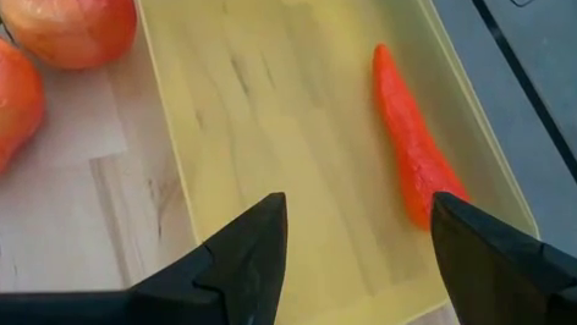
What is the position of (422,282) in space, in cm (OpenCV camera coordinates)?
(9.0, 8.1, 26.2)

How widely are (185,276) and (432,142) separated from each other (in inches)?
9.41

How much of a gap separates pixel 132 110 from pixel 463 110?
0.704ft

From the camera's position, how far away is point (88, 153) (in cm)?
23.5

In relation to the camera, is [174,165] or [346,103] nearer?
[174,165]

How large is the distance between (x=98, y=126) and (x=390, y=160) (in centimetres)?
19.4

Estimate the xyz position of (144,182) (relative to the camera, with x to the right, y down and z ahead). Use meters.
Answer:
(-0.083, 0.011, 0.238)

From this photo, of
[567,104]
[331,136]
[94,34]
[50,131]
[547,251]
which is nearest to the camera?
[547,251]

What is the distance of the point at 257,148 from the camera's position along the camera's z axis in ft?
0.86

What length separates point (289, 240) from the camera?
0.25 metres

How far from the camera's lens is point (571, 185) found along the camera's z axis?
153.7 cm

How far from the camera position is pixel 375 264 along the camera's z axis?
10.15 inches

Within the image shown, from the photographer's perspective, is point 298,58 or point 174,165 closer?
point 174,165

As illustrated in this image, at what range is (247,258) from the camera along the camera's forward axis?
71mm

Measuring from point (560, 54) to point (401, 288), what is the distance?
6.940 ft

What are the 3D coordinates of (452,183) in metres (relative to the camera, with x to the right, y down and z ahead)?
(0.111, 0.014, 0.257)

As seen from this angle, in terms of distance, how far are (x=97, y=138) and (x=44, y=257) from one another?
0.224 feet

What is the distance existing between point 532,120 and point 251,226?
1858 millimetres

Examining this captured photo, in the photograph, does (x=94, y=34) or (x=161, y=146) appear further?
(x=161, y=146)

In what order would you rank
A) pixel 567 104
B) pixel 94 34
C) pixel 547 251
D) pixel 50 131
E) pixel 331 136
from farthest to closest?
pixel 567 104 → pixel 331 136 → pixel 50 131 → pixel 94 34 → pixel 547 251

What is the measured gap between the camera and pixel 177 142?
250mm

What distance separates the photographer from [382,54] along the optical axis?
29.7cm

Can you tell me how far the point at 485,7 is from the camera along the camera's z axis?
177.2cm
